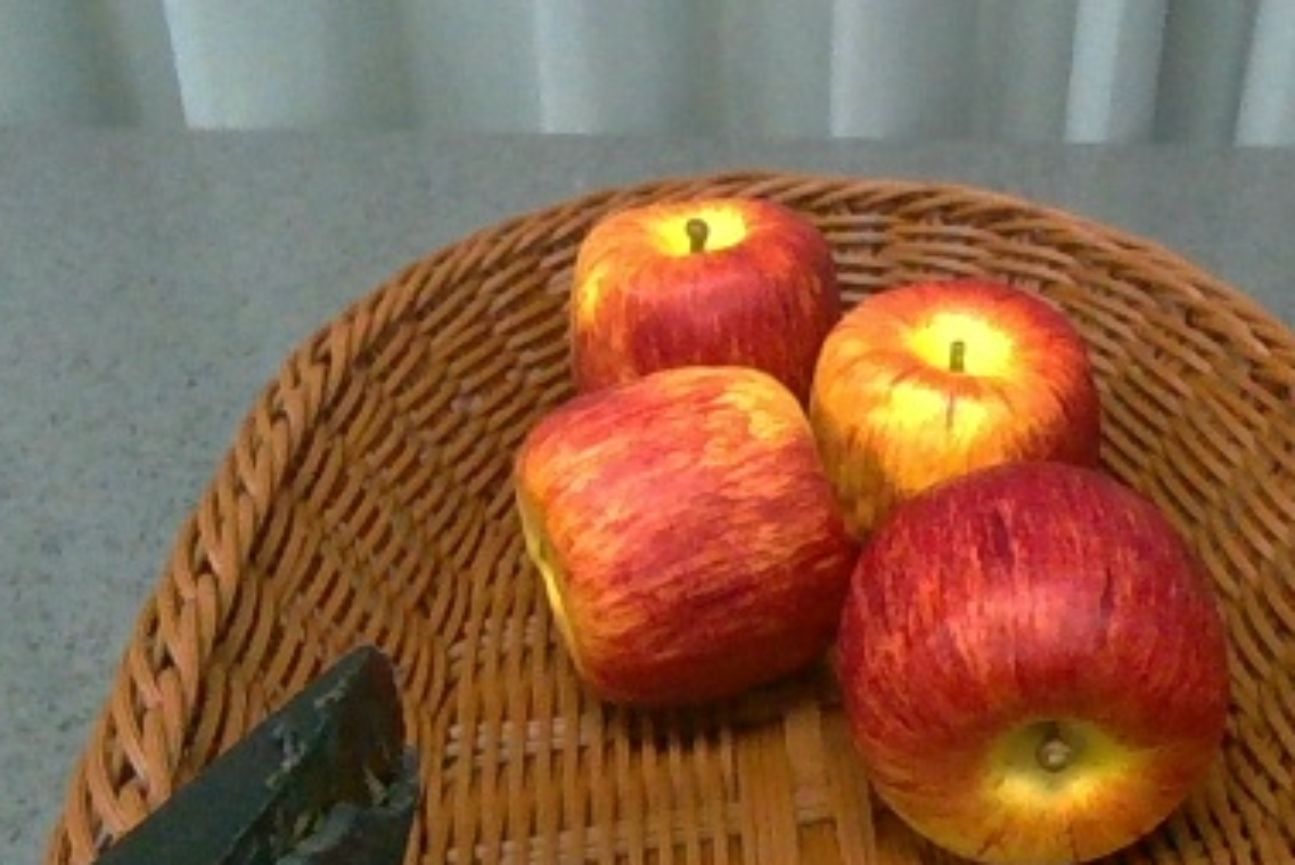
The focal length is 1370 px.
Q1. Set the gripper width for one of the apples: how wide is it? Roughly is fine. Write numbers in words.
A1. Six centimetres

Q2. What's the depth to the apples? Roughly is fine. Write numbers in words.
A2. Twenty-six centimetres

